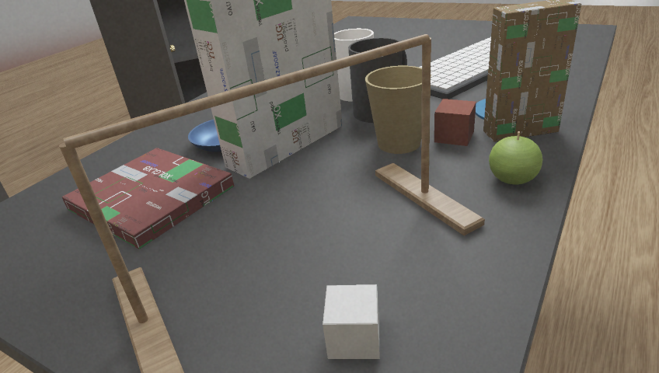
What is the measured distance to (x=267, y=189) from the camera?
628 millimetres

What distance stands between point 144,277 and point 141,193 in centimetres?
15.6

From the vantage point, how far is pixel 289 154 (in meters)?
0.698

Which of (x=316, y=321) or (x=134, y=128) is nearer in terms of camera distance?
(x=134, y=128)

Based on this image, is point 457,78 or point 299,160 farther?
point 457,78

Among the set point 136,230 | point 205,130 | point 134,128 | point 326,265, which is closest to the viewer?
point 134,128

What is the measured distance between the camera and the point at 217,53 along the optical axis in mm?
569

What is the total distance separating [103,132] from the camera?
0.345 metres

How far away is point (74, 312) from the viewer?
0.469 meters

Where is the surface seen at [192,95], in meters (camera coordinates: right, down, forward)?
(-0.639, -0.425, 2.215)

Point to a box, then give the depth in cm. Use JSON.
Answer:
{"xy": [529, 67], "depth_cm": 62.3}

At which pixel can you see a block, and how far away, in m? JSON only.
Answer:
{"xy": [351, 322], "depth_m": 0.370}

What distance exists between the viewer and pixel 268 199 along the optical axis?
23.92 inches

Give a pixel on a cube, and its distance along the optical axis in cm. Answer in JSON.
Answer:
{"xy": [455, 122], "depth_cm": 66.3}

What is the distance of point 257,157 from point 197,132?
16.1 centimetres

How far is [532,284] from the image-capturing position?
1.448ft

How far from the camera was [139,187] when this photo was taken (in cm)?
62.1

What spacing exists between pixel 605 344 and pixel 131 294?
52.49 inches

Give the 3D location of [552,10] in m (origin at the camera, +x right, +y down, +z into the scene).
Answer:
(0.275, -0.217, 0.587)

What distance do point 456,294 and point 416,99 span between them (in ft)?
0.925
